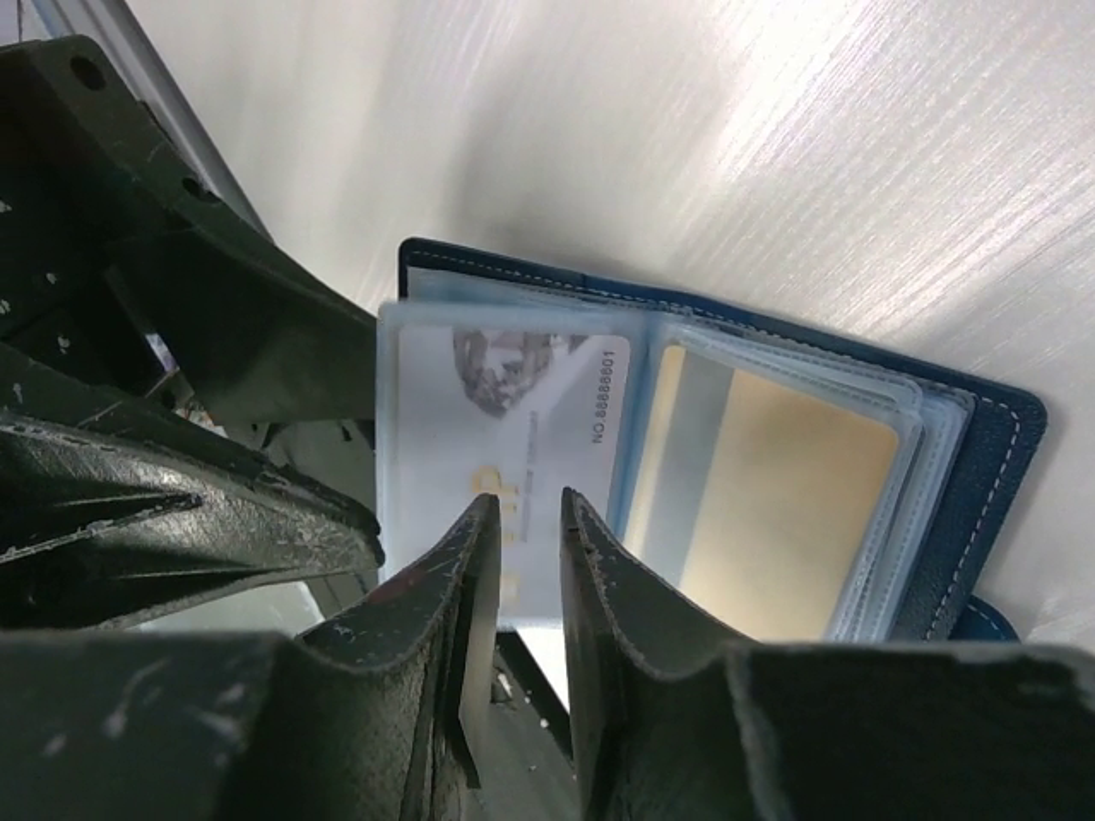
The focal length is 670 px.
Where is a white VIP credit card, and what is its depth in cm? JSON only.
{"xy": [503, 397], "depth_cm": 15.9}
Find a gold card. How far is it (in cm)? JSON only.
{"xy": [762, 478], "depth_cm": 14.9}
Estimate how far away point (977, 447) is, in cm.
12.1
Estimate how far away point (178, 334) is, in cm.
17.7
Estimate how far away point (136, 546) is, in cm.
13.5
